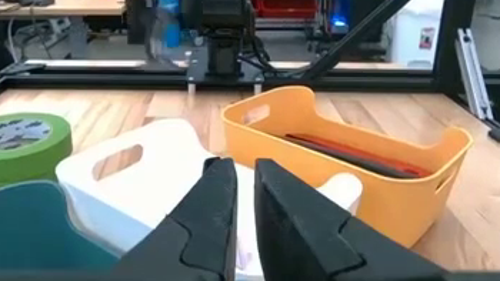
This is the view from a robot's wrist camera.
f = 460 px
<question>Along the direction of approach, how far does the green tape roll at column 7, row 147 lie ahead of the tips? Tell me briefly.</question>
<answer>0.312 meters more.</answer>
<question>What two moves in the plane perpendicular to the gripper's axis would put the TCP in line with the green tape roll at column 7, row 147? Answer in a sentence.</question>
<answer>It's 0.205 meters left and 0.140 meters down in the gripper's frame.</answer>
